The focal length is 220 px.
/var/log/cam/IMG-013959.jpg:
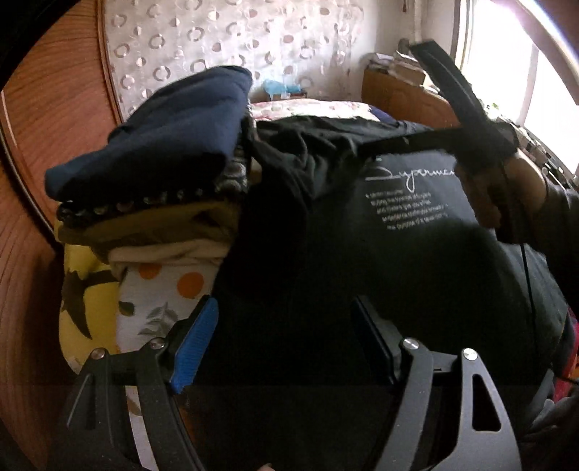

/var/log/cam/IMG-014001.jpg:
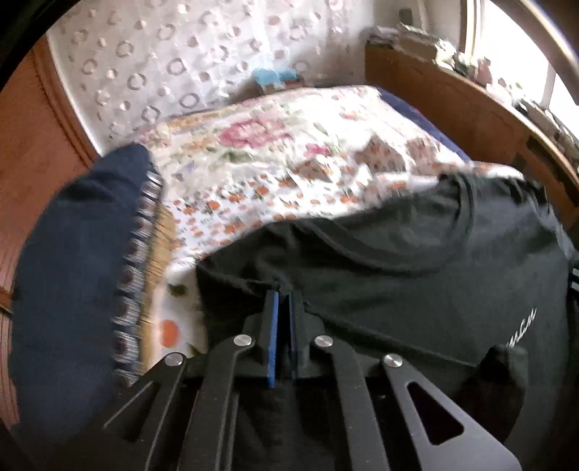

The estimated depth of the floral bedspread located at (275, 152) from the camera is 66.3 centimetres.
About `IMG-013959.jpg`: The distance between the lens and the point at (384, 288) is 13.9 centimetres.
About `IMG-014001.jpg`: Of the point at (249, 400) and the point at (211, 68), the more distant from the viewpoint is the point at (211, 68).
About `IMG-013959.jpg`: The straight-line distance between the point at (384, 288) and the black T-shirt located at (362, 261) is 2.5 centimetres.
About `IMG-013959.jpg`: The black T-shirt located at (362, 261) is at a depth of 15.1 centimetres.
